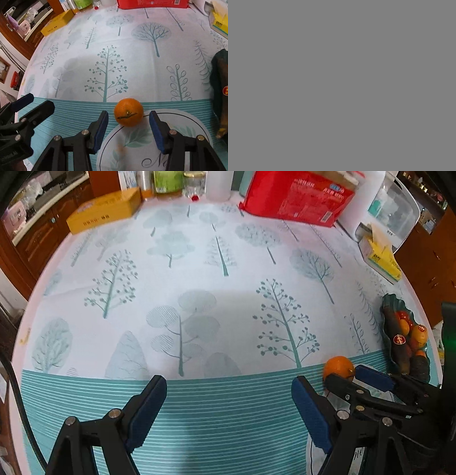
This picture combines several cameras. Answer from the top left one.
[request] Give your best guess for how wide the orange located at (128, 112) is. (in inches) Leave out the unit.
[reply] 1.5
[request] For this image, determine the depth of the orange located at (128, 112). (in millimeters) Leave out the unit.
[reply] 117
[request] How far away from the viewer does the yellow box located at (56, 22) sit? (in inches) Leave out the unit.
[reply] 11.4
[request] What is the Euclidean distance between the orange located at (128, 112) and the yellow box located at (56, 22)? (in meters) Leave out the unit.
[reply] 0.490
